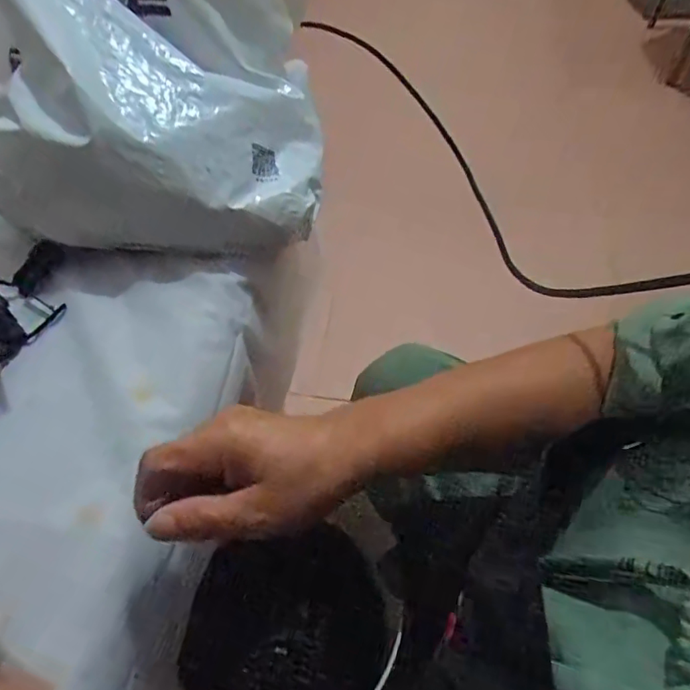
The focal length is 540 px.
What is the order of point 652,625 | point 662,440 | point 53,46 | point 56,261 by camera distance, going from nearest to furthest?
point 652,625, point 662,440, point 53,46, point 56,261

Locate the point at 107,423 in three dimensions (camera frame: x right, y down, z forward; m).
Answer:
(-0.158, 0.052, 0.347)

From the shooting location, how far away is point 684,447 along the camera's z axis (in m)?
0.241

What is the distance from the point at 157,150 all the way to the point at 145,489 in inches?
10.04

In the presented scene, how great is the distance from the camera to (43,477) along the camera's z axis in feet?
1.071

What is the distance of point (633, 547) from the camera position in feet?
0.765

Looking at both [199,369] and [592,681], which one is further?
[199,369]

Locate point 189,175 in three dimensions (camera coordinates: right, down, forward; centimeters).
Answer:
(-11.9, -13.0, 39.9)

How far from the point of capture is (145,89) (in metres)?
0.399

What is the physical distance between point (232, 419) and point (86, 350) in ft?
0.590

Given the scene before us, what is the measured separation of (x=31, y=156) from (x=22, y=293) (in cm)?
10.8

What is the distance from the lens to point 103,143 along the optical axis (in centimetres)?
37.4

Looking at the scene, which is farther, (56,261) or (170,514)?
(56,261)

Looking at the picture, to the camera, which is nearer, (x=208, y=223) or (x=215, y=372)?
(x=215, y=372)

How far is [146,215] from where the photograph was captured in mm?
413

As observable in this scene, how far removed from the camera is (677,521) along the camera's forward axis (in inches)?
8.98

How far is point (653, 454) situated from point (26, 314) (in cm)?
42.4

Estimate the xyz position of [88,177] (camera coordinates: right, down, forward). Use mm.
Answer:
(-196, -128, 392)

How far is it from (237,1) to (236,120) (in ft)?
0.395

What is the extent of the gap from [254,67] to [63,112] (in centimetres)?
17.3

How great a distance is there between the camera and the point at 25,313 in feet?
1.334

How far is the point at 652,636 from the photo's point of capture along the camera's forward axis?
0.708 ft

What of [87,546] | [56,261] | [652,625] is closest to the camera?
[652,625]
